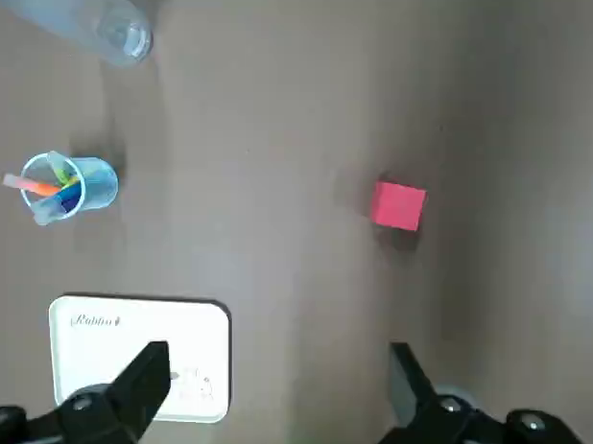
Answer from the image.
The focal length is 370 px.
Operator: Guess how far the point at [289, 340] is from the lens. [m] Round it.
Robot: Close to 0.63 meters.
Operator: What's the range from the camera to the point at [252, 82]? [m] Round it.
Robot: Depth: 0.58 meters.
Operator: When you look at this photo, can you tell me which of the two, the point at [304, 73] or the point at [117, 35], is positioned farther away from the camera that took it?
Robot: the point at [304, 73]
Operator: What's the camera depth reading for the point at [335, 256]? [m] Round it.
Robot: I'd say 0.61 meters.
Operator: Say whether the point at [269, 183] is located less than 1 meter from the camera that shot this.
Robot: Yes.
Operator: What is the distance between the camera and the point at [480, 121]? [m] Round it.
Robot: It's 0.57 meters away.
